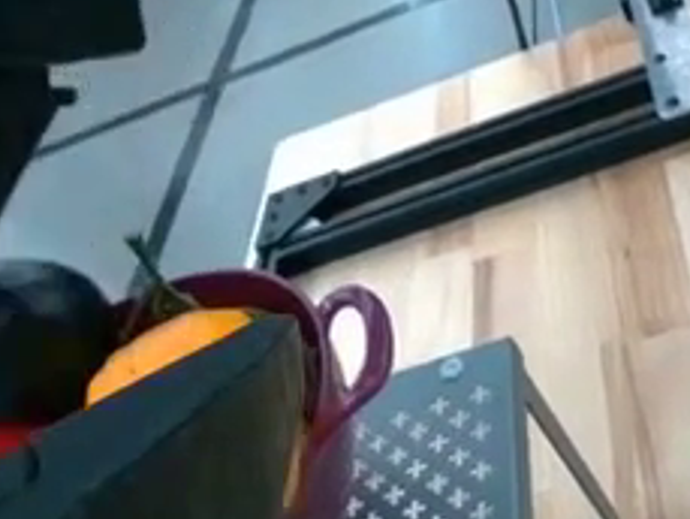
(1) Depth to the spot at pixel x=94, y=110, please.
Solution: ~3427 millimetres.
(2) checking depth order, the spot at pixel x=131, y=354 or the spot at pixel x=396, y=457 nearer the camera?
Solution: The spot at pixel x=131, y=354.
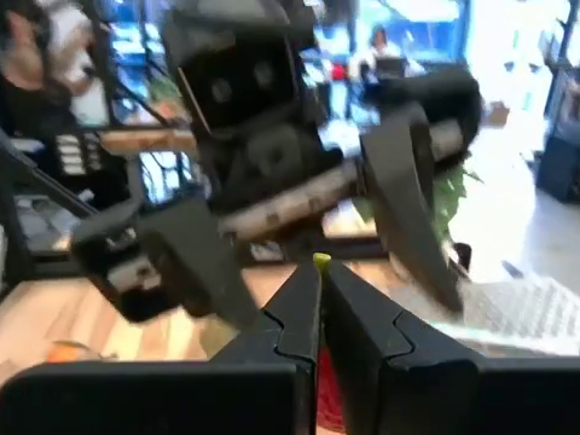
(3) Depth to the spot at pixel x=566, y=34, please.
Solution: ~3622 millimetres.
(4) checking depth order, the spot at pixel x=416, y=256 or the spot at pixel x=526, y=208 nearer the camera?
Solution: The spot at pixel x=416, y=256.
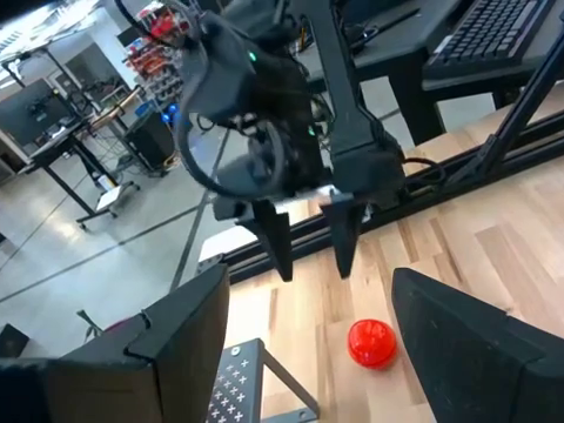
(5) Depth to the spot at pixel x=166, y=280, please.
Solution: ~2508 millimetres.
(6) checking depth order, the spot at pixel x=168, y=267 or the spot at pixel x=431, y=186 nearer the camera?
Solution: The spot at pixel x=431, y=186.
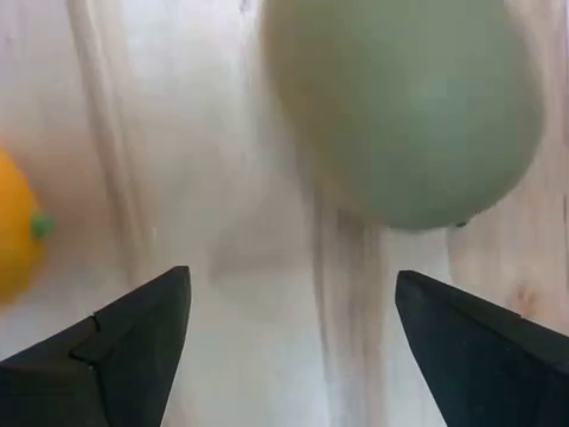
(7) Depth to the spot at pixel x=561, y=184, please.
Solution: ~127 millimetres.
